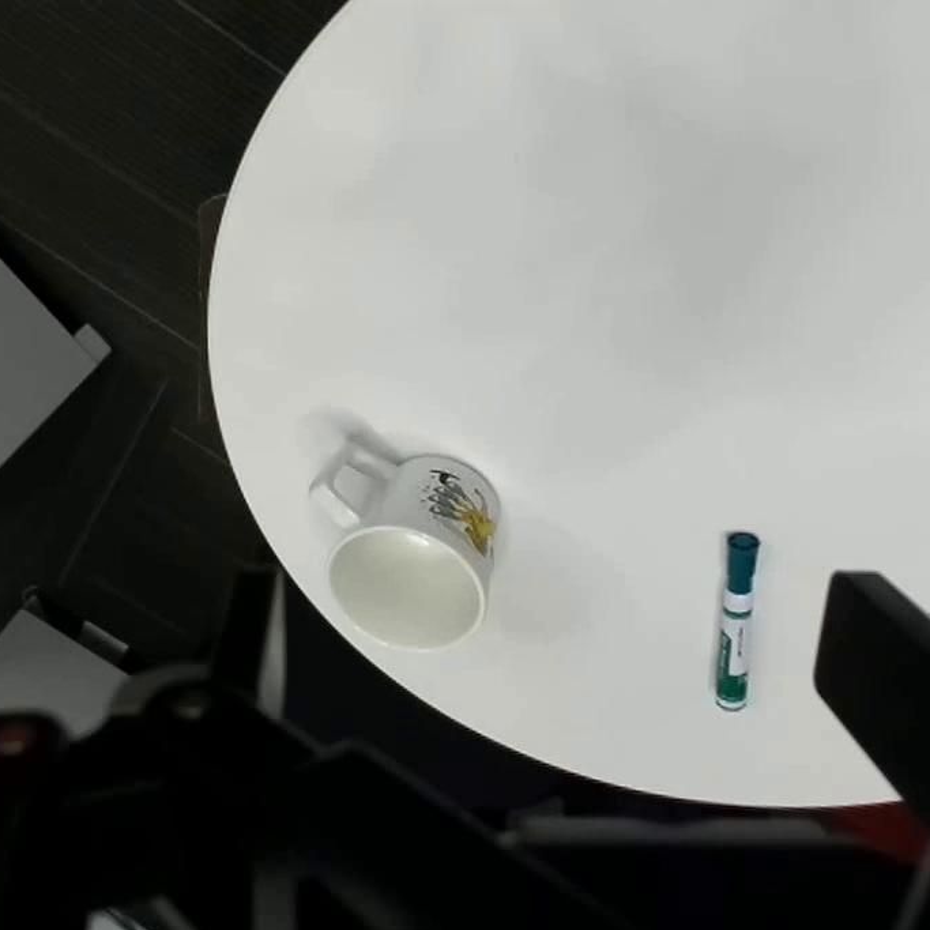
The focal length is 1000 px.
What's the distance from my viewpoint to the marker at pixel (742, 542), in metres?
about 0.58 metres
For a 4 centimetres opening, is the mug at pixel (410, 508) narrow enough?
no
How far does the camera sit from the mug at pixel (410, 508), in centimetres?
about 56 centimetres
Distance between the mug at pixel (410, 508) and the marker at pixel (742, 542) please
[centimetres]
about 19 centimetres
